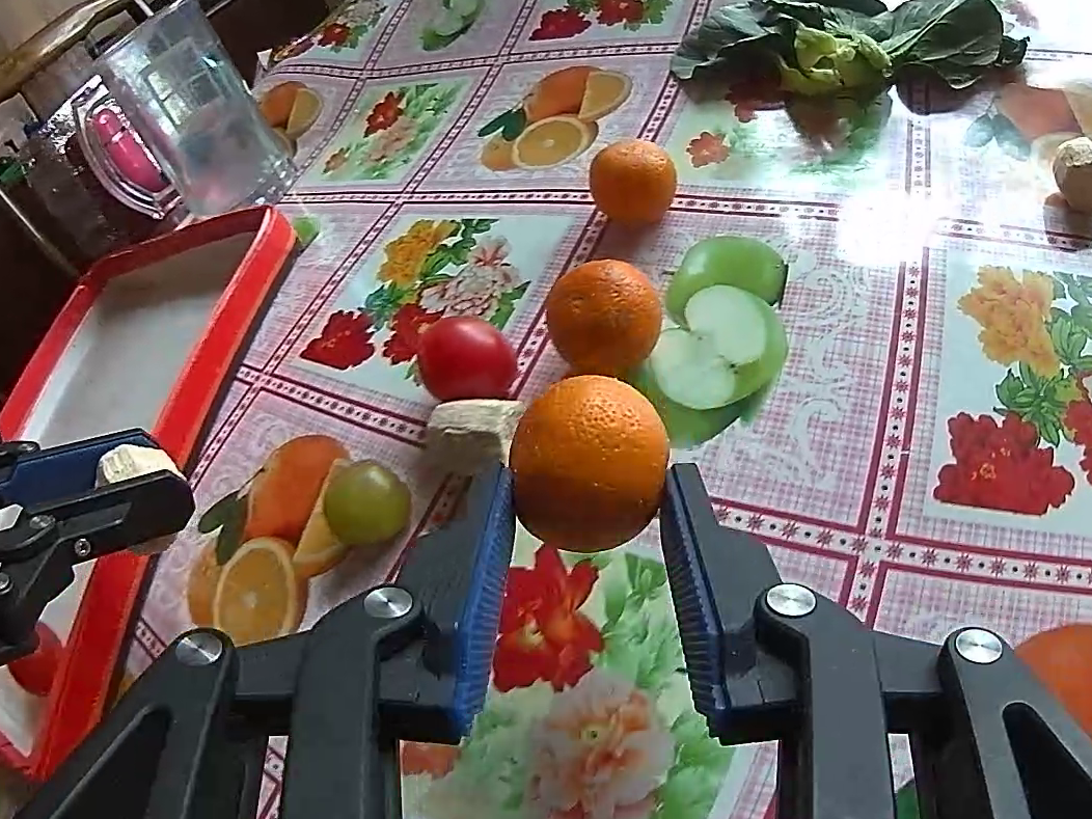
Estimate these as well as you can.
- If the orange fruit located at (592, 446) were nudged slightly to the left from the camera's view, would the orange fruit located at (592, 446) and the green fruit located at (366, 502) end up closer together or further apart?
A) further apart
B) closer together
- B) closer together
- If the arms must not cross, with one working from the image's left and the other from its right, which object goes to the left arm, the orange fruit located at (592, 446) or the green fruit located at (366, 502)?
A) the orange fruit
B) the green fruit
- B) the green fruit
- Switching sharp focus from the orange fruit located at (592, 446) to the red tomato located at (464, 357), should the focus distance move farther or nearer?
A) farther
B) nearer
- A) farther
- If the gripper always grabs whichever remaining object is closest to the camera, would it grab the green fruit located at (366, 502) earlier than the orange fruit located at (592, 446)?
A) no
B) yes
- A) no
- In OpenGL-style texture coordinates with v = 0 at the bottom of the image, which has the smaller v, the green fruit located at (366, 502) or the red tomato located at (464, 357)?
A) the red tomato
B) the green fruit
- B) the green fruit
